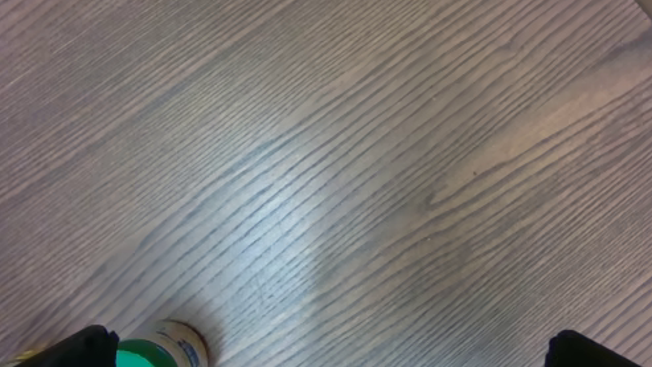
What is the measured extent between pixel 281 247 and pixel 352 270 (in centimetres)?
6.2

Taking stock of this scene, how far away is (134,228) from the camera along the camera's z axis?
1.177ft

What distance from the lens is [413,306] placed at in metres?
0.348

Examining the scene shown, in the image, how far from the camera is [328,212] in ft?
1.170

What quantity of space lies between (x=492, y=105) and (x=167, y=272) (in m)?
0.306

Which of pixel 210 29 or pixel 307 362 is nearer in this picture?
pixel 307 362

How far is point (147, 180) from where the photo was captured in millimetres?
362

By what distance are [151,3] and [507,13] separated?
30.9 cm

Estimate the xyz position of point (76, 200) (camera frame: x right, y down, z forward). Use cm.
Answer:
(-20.7, 1.4, 36.2)

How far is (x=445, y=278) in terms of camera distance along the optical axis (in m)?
0.350

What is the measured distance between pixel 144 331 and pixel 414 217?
238 mm

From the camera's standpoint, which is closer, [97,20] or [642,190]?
[642,190]

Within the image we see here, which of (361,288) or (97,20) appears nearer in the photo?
(361,288)

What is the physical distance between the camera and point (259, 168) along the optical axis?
1.185ft

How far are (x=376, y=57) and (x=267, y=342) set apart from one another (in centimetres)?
25.4

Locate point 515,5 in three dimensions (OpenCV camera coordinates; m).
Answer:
(0.166, -0.155, 0.371)

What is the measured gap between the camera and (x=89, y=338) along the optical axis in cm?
8.4

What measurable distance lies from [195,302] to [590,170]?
1.148ft

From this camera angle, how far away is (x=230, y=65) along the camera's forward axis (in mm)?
370

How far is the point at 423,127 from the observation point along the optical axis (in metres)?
0.362

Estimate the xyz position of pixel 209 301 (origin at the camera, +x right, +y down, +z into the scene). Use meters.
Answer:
(-0.095, 0.096, 0.352)
